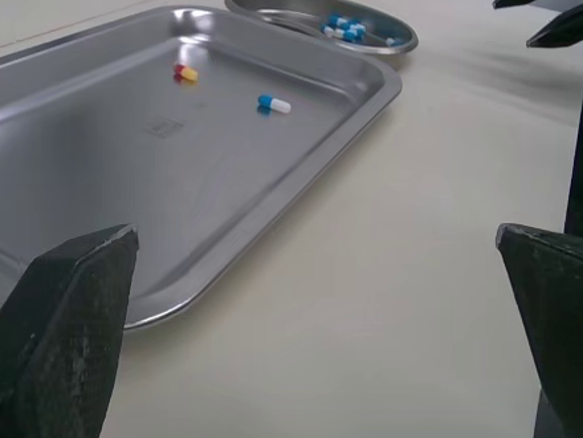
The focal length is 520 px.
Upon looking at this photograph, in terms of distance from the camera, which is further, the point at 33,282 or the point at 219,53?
the point at 219,53

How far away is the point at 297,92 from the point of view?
0.374m

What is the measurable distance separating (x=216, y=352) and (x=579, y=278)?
13.5cm

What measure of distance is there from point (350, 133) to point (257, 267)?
109 mm

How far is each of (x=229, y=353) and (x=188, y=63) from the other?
0.878 feet

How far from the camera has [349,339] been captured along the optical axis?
7.99 inches

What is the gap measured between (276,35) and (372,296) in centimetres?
26.1

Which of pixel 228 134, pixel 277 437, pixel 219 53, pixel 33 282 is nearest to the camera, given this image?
pixel 33 282

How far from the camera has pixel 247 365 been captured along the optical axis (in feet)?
0.611

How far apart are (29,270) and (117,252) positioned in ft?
0.058

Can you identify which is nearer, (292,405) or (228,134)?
(292,405)

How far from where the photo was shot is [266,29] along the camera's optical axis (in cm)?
41.1

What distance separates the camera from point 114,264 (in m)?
0.088

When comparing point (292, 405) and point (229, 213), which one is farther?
point (229, 213)

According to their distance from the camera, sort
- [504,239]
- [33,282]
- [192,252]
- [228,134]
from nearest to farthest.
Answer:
[33,282]
[504,239]
[192,252]
[228,134]

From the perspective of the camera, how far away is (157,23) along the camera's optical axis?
0.399 meters

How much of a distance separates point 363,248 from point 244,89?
17.4 cm

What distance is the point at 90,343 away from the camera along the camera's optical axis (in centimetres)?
7.6

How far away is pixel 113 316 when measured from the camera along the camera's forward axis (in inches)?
3.44

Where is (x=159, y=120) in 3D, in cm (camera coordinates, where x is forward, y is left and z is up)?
(31.7, 8.1, 6.1)

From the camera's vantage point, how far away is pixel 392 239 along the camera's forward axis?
0.833 feet

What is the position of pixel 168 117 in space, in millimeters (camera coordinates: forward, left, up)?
(322, 77, 64)

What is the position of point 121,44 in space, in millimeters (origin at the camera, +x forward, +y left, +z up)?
(370, 124, 128)
